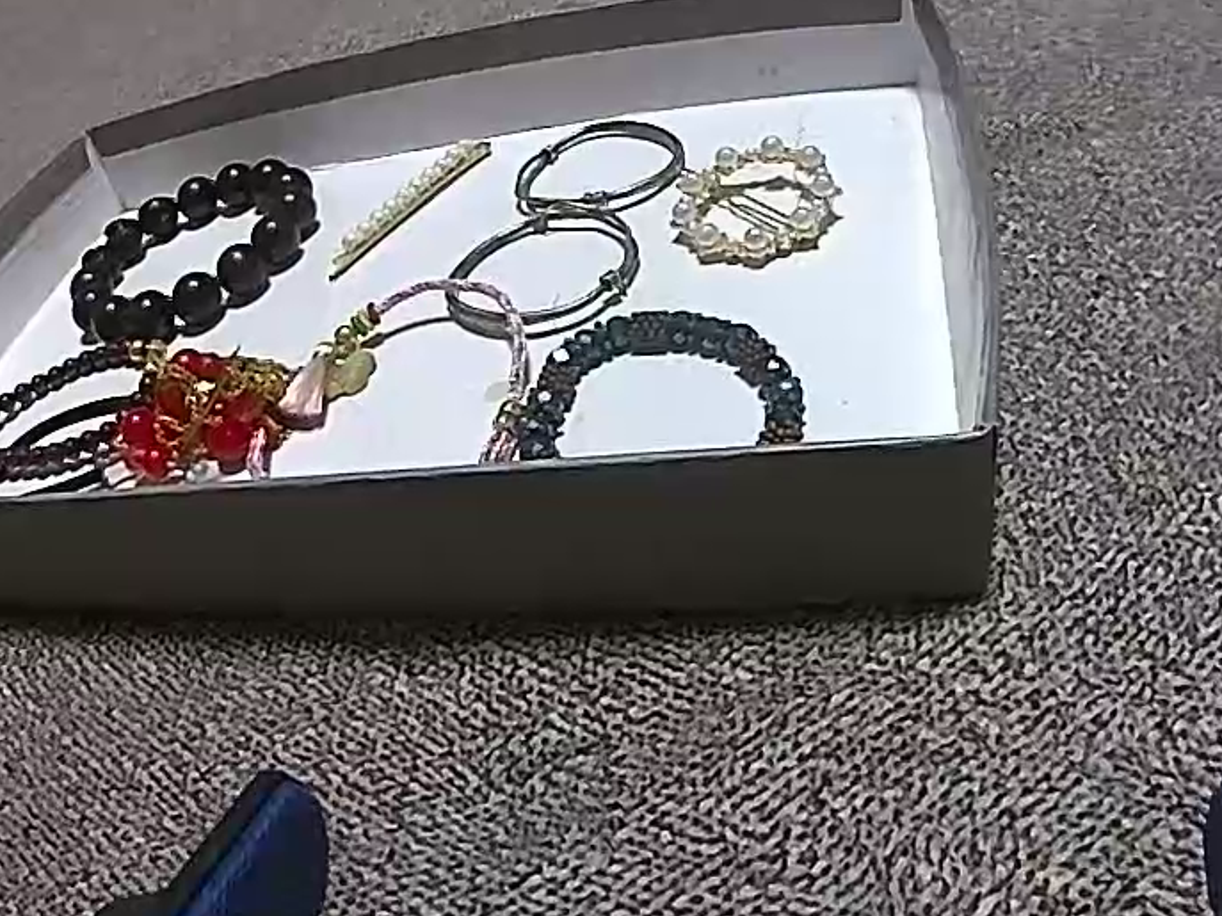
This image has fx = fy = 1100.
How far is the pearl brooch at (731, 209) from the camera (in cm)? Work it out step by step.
Physical size ≈ 4.1 cm
Opposite edges: (672, 223), (839, 186)
Size in pixels = √((839 − 672)² + (223 − 186)²) = 171 px
Depth = focal length × physical size / size in pixels = 1100 × 4.1 / 171 = 26.4 cm
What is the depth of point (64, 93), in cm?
44.8
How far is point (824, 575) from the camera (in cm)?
17.4
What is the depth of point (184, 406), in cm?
23.0
